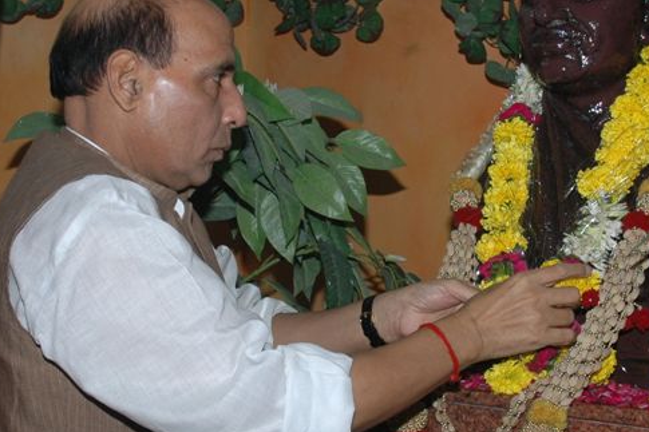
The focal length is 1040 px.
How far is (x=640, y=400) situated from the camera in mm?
1942

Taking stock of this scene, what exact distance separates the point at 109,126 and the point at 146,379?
0.50 metres

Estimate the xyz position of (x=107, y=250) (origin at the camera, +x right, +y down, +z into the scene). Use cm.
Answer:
(-32, 5, 153)

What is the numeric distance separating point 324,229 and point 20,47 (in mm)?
1421

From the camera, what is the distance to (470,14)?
123 inches

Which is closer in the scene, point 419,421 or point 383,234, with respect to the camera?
point 419,421

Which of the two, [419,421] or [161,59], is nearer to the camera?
[161,59]

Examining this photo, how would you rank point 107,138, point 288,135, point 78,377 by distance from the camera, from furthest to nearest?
point 288,135 > point 107,138 > point 78,377

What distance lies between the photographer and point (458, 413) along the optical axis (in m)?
2.11

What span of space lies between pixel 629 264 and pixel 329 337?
24.0 inches

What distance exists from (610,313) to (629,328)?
5.1 inches

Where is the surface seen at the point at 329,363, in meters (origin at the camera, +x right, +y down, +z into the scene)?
(0.01, 0.23, 1.61)

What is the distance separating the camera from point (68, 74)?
1.81 m

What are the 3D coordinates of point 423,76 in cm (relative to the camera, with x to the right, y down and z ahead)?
(32, -45, 337)

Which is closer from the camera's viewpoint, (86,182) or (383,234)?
(86,182)

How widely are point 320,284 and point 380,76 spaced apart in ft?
2.40

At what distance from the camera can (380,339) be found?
6.82ft

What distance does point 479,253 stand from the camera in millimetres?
2239

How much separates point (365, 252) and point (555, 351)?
700 mm

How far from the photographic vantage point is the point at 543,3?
2.14 meters

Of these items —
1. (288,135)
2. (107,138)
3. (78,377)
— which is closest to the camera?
(78,377)

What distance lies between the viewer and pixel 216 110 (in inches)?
71.9

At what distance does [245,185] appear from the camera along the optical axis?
2.42 metres
